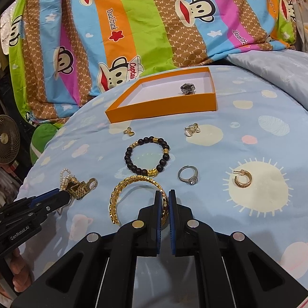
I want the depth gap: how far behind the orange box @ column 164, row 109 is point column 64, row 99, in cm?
~37.7 centimetres.

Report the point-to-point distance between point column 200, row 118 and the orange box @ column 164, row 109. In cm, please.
~6.3 centimetres.

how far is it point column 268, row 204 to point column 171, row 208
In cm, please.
~8.7 centimetres.

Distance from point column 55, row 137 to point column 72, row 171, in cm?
~27.0 centimetres.

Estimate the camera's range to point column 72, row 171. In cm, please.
~22.6 centimetres.

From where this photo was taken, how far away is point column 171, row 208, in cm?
~9.4 centimetres.

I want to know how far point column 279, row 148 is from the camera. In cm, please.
~12.3 centimetres.

